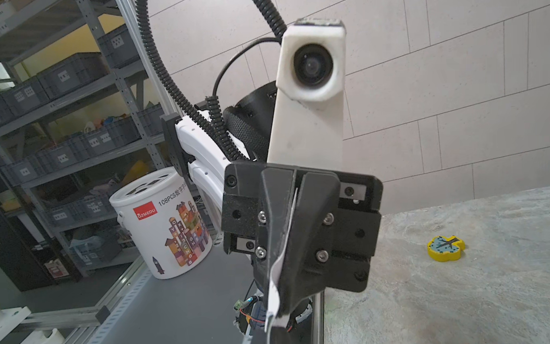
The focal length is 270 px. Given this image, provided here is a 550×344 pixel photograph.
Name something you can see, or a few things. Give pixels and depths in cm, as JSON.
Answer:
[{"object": "sheet", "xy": [275, 285], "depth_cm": 11.5}]

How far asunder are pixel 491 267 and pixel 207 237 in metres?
0.61

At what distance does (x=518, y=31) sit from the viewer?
1.717 ft

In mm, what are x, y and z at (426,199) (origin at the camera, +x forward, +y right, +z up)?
(669, 369, -65)

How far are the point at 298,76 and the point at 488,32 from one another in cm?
57.6

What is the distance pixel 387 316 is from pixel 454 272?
0.13 meters

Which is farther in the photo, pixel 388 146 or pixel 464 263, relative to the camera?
pixel 388 146

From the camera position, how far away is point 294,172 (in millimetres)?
158

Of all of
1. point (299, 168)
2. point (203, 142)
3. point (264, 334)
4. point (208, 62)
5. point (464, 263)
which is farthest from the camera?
point (208, 62)

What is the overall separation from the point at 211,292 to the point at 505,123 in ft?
2.31

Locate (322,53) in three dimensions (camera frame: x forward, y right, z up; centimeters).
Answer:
(14.9, 2.5, 5.9)

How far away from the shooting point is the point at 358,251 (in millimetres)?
174

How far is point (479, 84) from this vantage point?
565 millimetres

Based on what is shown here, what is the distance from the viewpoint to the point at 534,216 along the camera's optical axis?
0.49 meters

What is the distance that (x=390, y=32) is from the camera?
566 millimetres

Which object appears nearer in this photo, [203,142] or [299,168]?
[299,168]

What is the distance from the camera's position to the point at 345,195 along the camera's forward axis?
176 mm

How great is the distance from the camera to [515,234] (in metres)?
0.47
